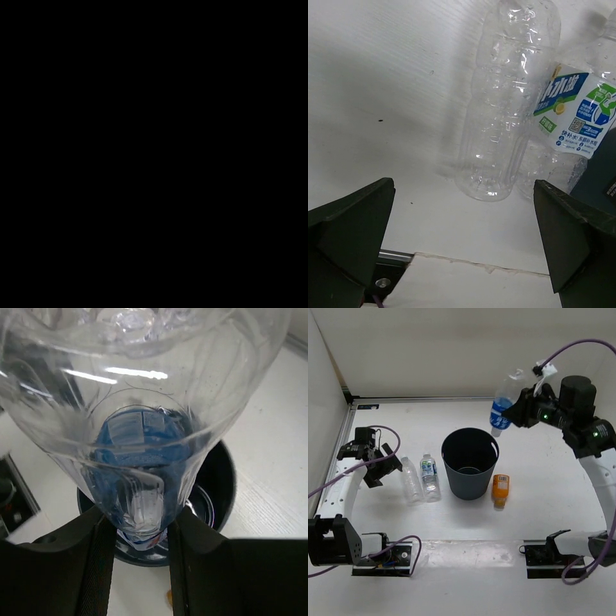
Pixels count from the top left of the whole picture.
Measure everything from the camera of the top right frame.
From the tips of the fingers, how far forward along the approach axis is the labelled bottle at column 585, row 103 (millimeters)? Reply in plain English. Along the gripper's pointing direction, the labelled bottle at column 585, row 103 lies ahead of the fingertips by 92 millimeters.
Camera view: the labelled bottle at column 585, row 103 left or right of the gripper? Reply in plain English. To center on the labelled bottle at column 585, row 103, the arm must translate right.
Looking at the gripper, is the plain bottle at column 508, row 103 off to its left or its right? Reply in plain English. From the hand's current position, the plain bottle at column 508, row 103 is to the right.
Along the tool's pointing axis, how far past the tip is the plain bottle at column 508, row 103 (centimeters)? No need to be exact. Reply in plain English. Along the gripper's pointing direction, the plain bottle at column 508, row 103 lies ahead of the fingertips by 8 centimeters.
